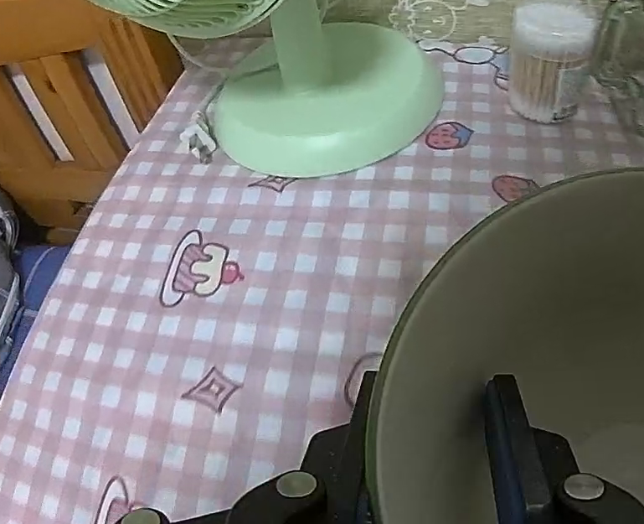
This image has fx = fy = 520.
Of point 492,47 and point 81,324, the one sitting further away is point 492,47.
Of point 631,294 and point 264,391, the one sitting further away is point 264,391.
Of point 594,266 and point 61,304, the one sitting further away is point 61,304.
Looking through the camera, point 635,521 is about 5.9 cm away.
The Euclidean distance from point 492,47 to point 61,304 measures 37.9 cm.
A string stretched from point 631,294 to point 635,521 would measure 7.7 cm.
